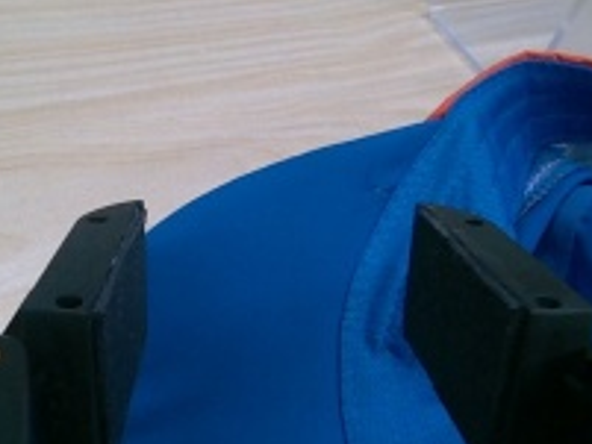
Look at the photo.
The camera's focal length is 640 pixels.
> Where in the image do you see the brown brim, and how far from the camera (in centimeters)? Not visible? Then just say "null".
null
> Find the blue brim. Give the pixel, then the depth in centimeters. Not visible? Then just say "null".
<260, 389>, 14.4 centimeters
